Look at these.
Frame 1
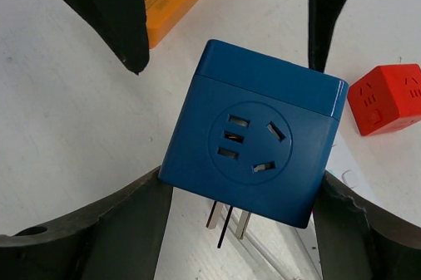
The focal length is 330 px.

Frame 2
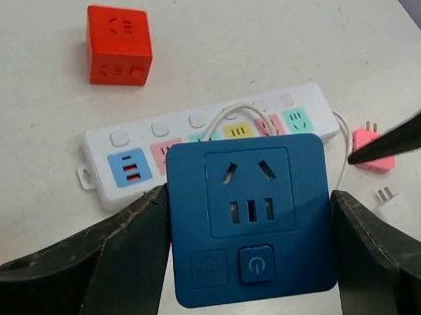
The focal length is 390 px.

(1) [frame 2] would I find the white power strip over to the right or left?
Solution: left
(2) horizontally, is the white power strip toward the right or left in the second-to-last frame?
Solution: right
